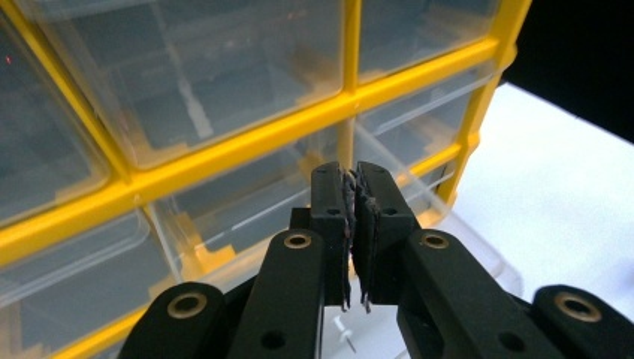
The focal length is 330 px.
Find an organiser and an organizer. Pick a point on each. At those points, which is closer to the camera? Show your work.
Organiser: at (88, 280), depth ~ 16.8 cm
Organizer: at (192, 69), depth ~ 13.3 cm
Depths: 13.3 < 16.8
Answer: organizer
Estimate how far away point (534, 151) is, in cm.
45.1
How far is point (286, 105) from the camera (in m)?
0.168
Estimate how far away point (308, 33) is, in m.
0.150
